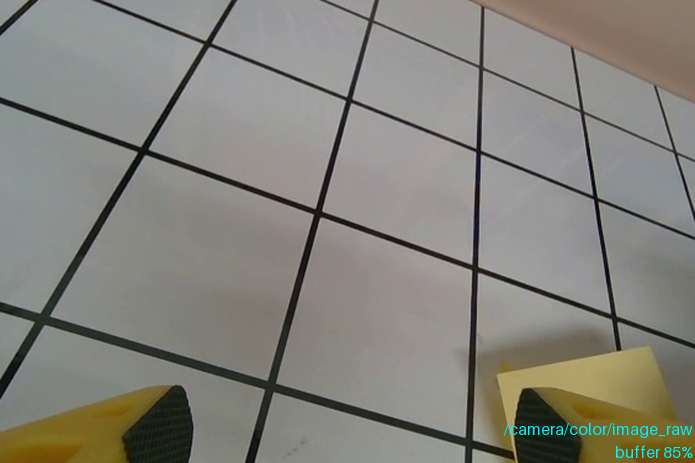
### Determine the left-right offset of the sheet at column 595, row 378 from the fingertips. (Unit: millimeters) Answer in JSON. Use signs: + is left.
{"left_mm": -122}

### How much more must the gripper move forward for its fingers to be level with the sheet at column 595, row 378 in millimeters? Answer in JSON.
{"answer_mm": 116}

